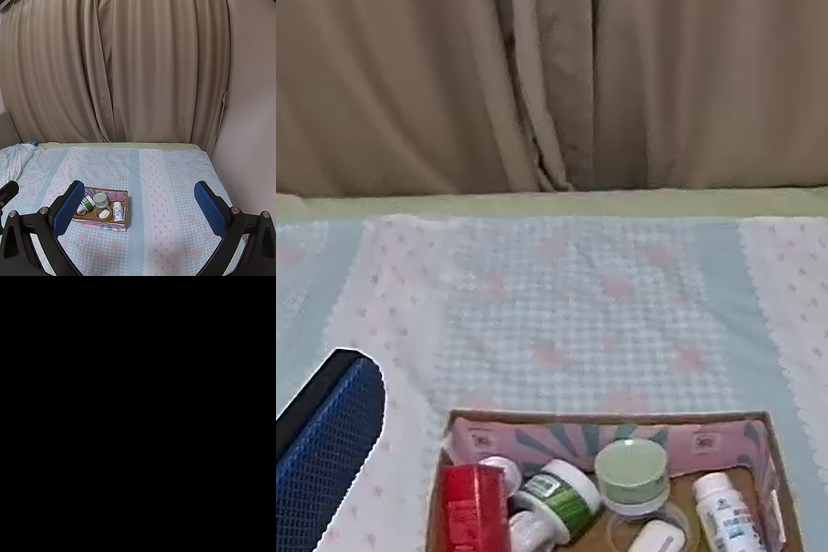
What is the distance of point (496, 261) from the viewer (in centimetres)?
92.8

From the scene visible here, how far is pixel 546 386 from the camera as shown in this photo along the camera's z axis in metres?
0.762

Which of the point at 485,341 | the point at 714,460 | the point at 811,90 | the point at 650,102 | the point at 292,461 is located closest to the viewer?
the point at 292,461

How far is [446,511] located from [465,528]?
2.6 centimetres

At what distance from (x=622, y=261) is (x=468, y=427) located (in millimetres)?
380

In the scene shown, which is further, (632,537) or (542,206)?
(542,206)

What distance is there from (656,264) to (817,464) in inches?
14.77

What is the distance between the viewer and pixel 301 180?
1.122 metres

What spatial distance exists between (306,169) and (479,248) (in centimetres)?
40.5

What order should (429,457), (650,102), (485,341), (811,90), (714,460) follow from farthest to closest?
(650,102)
(811,90)
(485,341)
(429,457)
(714,460)

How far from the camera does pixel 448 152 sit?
1.083 m

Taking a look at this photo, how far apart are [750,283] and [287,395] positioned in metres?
0.634

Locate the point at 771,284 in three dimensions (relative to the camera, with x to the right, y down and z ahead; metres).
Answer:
(0.302, 0.016, 0.855)

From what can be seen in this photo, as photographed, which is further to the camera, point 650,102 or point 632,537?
point 650,102

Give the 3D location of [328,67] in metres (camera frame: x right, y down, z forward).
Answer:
(-0.372, -0.320, 0.959)

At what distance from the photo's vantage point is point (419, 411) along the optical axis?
739 mm

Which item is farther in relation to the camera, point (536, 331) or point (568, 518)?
point (536, 331)

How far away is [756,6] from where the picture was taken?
0.836m

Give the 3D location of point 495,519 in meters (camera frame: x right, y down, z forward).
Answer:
(-0.057, 0.220, 0.553)

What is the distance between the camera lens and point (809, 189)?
3.328ft

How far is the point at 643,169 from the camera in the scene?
44.24 inches

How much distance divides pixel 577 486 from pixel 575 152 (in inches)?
27.16

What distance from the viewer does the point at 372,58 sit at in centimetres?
95.4
